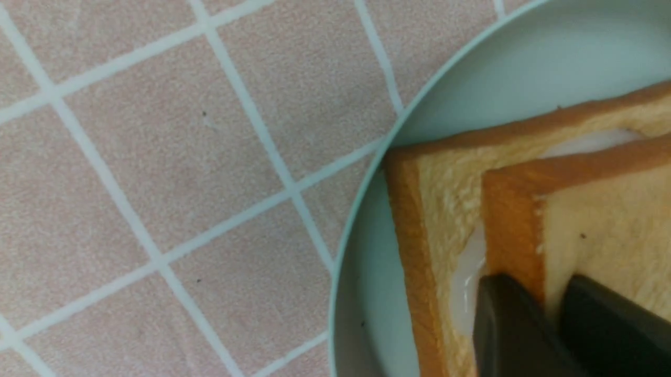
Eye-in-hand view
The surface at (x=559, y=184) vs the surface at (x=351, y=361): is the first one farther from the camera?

No

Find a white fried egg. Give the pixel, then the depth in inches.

(x=466, y=285), 5.5 in

